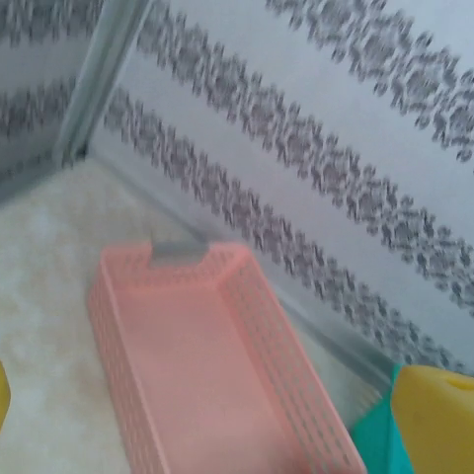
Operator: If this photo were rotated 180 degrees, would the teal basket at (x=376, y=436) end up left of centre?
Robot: yes
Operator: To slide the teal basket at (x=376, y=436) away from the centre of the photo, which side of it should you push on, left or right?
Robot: left
